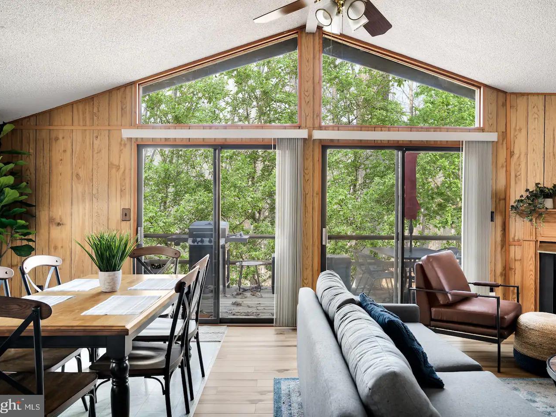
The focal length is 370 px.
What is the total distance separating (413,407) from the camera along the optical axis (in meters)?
1.22

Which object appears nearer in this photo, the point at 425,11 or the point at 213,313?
the point at 425,11

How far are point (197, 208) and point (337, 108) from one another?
2.01 metres

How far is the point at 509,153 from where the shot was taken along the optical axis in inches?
167

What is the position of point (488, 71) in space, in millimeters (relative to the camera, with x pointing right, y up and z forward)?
(2264, 1471, 3948)

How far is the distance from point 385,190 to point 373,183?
0.16m

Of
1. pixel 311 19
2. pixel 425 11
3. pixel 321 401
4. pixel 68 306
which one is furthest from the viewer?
pixel 311 19

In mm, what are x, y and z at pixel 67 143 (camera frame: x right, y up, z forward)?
(-2396, 737, 4349)

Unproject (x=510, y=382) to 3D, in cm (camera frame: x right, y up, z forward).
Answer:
(183, -137, 289)

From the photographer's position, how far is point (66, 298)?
2.40 m

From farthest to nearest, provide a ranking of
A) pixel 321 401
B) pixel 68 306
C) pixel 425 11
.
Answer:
pixel 425 11 > pixel 68 306 > pixel 321 401

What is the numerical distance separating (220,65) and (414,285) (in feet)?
11.5

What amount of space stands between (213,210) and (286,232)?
2.97 ft

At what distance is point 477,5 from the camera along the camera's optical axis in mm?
3037

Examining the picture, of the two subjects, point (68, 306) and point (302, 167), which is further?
point (302, 167)

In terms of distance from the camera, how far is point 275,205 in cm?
444

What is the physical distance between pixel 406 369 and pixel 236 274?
3281 millimetres

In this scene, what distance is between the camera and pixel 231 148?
4.40 m

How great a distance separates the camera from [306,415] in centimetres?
180

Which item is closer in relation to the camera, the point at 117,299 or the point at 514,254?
the point at 117,299

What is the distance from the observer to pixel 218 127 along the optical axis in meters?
4.34

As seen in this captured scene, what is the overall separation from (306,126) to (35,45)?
105 inches

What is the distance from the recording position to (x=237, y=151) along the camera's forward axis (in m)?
4.42
